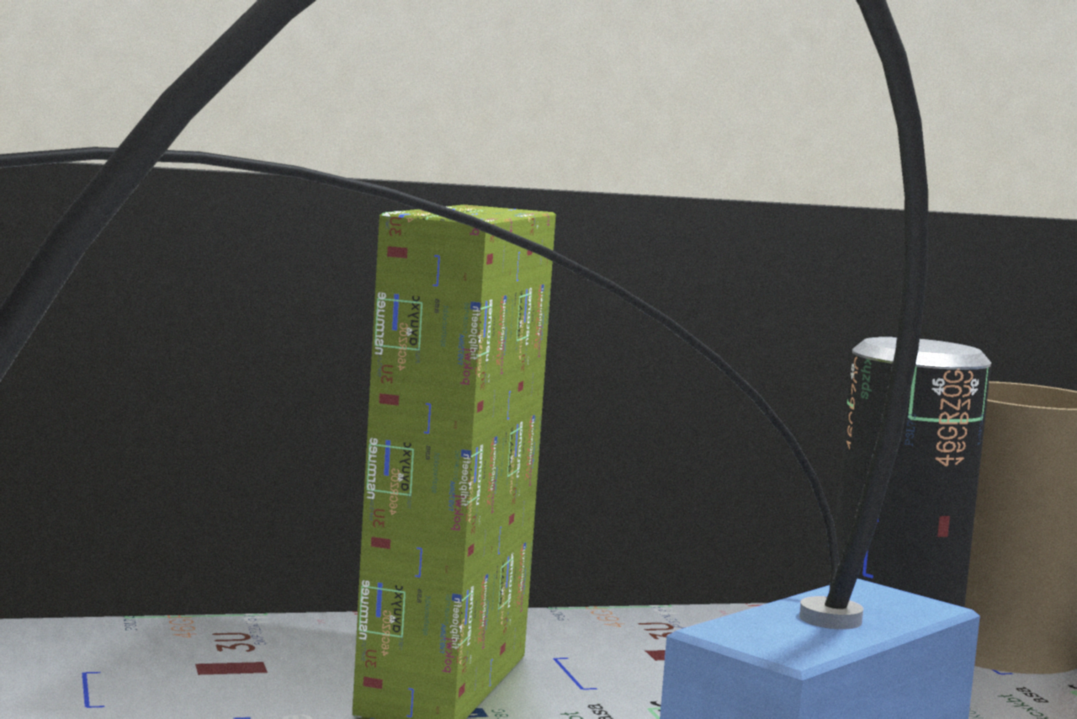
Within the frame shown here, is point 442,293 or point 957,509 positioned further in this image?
point 957,509

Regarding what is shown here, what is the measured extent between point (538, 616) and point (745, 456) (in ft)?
1.479

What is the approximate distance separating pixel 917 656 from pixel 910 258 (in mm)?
134

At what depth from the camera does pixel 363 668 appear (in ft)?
1.897

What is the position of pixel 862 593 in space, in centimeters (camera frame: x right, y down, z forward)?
(11.4, 8.2, 58.4)

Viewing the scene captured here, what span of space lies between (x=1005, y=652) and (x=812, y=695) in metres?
0.215

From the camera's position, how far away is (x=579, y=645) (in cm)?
67.9

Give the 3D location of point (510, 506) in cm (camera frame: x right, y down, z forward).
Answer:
(-1.0, 5.4, 61.4)

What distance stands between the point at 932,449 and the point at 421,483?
199 mm

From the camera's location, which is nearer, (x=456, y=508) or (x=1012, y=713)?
(x=456, y=508)

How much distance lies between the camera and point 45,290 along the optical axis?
30.3 cm

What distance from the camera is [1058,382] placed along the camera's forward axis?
1203 millimetres

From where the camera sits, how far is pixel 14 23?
2.661 metres

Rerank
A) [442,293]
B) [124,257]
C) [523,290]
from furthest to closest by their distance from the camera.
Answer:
[124,257]
[523,290]
[442,293]

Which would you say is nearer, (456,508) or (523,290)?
(456,508)

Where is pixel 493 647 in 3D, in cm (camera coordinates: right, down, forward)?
(-1.7, 10.6, 61.2)

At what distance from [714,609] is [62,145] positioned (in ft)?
7.255

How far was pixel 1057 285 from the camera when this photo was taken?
1190mm

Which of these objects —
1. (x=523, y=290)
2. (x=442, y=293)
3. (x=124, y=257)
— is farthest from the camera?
(x=124, y=257)

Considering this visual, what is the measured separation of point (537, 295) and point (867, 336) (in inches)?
22.82

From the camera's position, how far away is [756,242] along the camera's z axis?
44.00 inches

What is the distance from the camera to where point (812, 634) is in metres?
0.533

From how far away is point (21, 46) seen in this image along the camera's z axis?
8.764 feet
